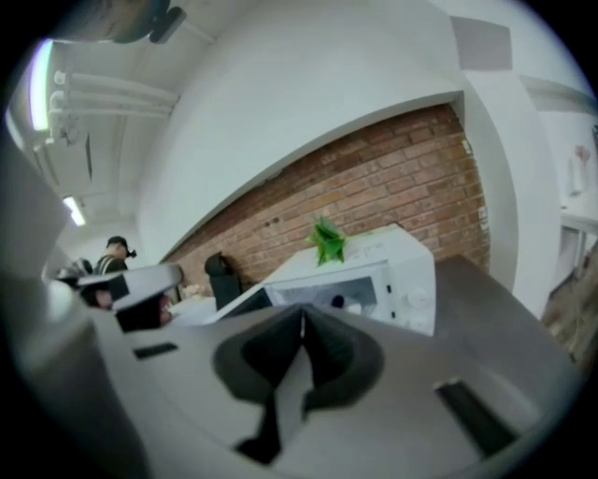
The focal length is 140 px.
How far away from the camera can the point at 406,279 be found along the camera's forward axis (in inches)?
8.63

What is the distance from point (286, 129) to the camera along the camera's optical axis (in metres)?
0.509

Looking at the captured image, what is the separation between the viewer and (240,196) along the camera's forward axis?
0.853 meters

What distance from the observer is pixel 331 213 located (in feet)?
2.162

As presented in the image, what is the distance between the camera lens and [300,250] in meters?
0.768

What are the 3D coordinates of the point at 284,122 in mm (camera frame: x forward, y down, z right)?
(503, -494, -72)

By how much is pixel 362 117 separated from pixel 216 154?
31.23 inches

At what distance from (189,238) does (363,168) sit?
1.678 metres

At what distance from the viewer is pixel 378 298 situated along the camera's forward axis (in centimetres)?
28.2

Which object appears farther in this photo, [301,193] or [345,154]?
[301,193]

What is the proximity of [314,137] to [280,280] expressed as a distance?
0.527 meters

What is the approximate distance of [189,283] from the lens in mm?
1614

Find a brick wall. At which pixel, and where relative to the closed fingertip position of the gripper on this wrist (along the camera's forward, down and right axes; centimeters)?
(391, 178), offset (41.0, -30.6, 39.5)

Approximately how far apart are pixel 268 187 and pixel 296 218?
243mm

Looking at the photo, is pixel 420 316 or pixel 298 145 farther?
pixel 298 145

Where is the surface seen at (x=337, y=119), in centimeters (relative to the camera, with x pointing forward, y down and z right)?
(42.5, -43.9, 13.5)

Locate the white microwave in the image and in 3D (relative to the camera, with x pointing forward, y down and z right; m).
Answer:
[384,281], at (0.266, 0.093, 0.176)

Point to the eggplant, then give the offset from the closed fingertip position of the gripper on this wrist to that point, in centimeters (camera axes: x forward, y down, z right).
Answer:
(338, 300), offset (36.3, 17.4, 14.1)

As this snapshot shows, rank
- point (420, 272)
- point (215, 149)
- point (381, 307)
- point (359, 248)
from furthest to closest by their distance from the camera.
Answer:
point (215, 149) → point (359, 248) → point (381, 307) → point (420, 272)

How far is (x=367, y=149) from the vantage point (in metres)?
0.526
